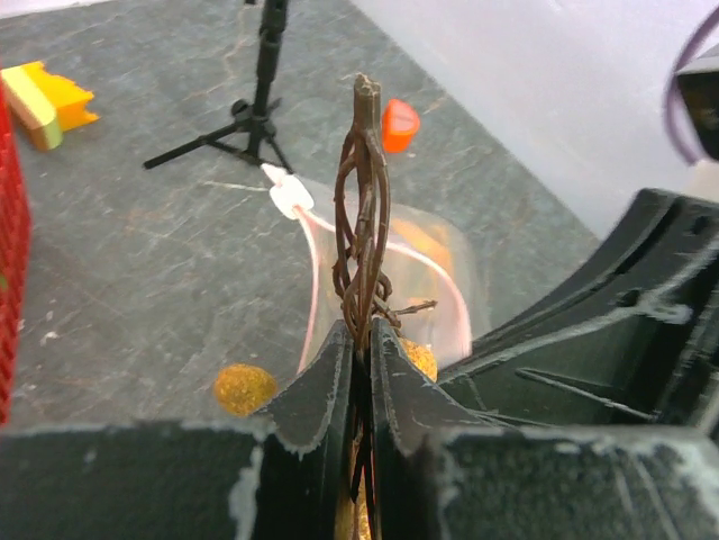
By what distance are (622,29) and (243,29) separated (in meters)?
0.471

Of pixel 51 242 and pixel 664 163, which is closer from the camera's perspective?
pixel 51 242

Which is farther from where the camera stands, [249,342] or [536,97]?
[536,97]

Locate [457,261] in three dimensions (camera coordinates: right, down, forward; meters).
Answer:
(0.111, -0.010, 0.549)

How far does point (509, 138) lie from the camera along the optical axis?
0.698 m

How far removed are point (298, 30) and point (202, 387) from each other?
516 mm

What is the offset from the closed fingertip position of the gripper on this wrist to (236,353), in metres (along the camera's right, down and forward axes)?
(-0.108, 0.054, 0.275)

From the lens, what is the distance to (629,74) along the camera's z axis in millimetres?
564

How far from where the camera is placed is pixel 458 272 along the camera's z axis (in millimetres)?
542

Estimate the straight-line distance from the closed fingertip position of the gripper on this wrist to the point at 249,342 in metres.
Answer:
0.304

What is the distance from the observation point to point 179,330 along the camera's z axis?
42.0 cm

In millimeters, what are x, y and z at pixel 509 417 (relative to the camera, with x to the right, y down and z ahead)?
(57, 56, 183)

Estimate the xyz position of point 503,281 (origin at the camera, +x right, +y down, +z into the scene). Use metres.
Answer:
(0.167, 0.014, 0.557)

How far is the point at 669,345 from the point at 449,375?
0.255 feet

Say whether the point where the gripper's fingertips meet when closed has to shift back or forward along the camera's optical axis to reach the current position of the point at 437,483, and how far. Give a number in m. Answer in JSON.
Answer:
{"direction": "back", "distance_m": 0.118}

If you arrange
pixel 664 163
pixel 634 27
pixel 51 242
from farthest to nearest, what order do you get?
1. pixel 664 163
2. pixel 634 27
3. pixel 51 242

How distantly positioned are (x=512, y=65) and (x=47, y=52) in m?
0.568

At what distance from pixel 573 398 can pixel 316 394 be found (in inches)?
5.08

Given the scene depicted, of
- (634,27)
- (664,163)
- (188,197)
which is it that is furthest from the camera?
(664,163)

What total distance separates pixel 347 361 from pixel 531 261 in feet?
1.716

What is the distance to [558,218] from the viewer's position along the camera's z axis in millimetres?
642

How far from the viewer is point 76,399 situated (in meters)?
0.370

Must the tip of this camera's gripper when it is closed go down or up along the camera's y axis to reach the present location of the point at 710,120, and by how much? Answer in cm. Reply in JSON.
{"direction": "up", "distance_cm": 7.6}

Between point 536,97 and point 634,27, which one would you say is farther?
point 536,97

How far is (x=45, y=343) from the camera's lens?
385mm

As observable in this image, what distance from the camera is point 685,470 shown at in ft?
0.103

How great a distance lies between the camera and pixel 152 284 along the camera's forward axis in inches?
17.07
